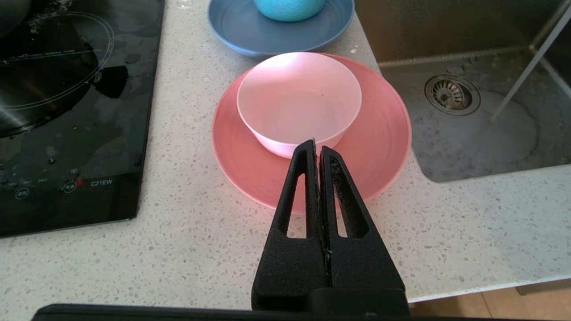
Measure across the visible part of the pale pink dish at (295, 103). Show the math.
True span: about 11.5 cm
Edge pixels: (240, 117), (360, 87)
Span in pixels = sqrt((360 - 240)^2 + (117 - 87)^2) = 124 px
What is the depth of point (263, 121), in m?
0.296
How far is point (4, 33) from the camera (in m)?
0.383
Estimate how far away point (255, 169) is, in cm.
26.6
